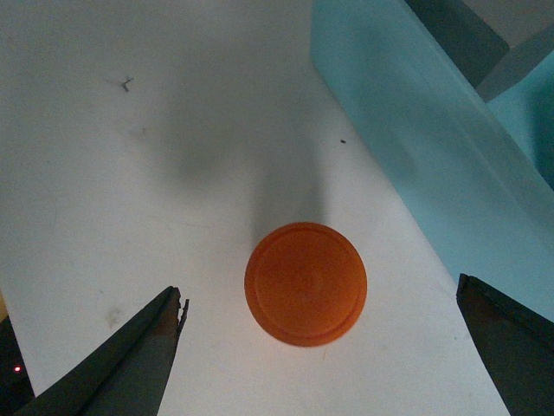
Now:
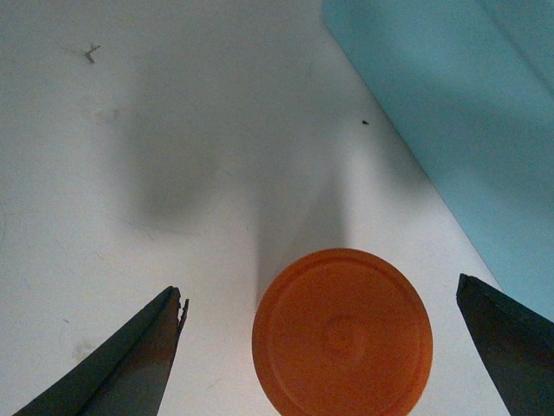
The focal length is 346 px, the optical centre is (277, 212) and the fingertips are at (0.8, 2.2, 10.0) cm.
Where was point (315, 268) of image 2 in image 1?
[289, 234]
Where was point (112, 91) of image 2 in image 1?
[142, 113]
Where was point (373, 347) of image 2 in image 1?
[326, 287]
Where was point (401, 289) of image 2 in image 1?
[347, 250]
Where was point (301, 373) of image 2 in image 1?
[277, 302]
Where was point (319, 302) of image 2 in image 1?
[291, 257]
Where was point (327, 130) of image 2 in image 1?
[313, 145]
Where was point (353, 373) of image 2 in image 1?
[311, 304]
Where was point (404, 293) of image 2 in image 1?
[349, 253]
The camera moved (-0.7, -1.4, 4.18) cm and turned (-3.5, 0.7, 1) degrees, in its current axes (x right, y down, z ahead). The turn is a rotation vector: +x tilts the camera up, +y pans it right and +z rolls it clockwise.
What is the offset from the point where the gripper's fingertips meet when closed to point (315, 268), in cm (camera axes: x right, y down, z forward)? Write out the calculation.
In image 1: (289, 234)
Lens distortion: small
With the camera's turn undone = (289, 234) rotated by (3.5, -0.7, -1) degrees = (285, 213)
Shift in y = 213 - 268 = -55 px
Pixels from centre = 213 - 212 = 1 px
Depth = (focal length × move down - pixels from centre × move ahead) / shift = (346 × (-1.4) - 1 × 4.18) / (-55) = (-484.4 - 4.18) / (-55) = -488.58 / (-55) = 8.9 cm
Right of the camera = (x - centre x) × depth / focal length = (315 - 277) × 8.9 / 346 = 1.0 cm
Down from the camera = (y - centre y) × depth / focal length = (268 - 212) × 8.9 / 346 = 1.4 cm
Offset = (right, down, depth) - fingertips = (1.0, 1.4, 8.9) - (0.8, 2.2, 10.0) = (0.2, -0.8, -1.1) cm
If I closed now, would that point be between the fingertips? maybe
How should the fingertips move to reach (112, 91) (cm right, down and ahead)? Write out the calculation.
In image 1: (142, 113)
Lens distortion: small
With the camera's turn undone = (142, 113) rotated by (3.5, -0.7, -1) degrees = (132, 92)
Shift in x = 132 - 112 = 20 px
Pixels from centre = 132 - 277 = -145 px
Depth = (focal length × move right - pixels from centre × move ahead) / shift = (346 × (-0.7) - (-145) × 4.18) / 20 = (-242.2 - (-606.1)) / 20 = 363.9 / 20 = 18.2 cm
Right of the camera = (x - centre x) × depth / focal length = (112 - 277) × 18.2 / 346 = -8.7 cm
Down from the camera = (y - centre y) × depth / focal length = (91 - 212) × 18.2 / 346 = -6.4 cm
Offset = (right, down, depth) - fingertips = (-8.7, -6.4, 18.2) - (0.8, 2.2, 10.0) = (-9.5, -8.6, 8.2) cm
If I closed now, would that point be between the fingertips? no
